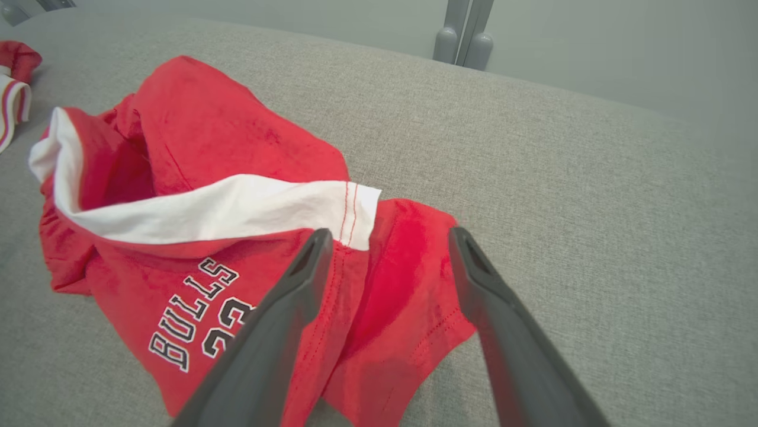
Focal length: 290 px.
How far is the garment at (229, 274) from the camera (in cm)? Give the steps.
True size ≈ 16.0 cm
Endpoints: (160, 386), (315, 138)
Size in pixels = √((315 - 160)² + (386 - 138)²) = 292 px
Depth = focal length × true size / size in pixels = 290 × 16.0 / 292 = 15.9 cm
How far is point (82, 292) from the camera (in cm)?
17.4
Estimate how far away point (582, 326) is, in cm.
18.6
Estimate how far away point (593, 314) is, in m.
0.19
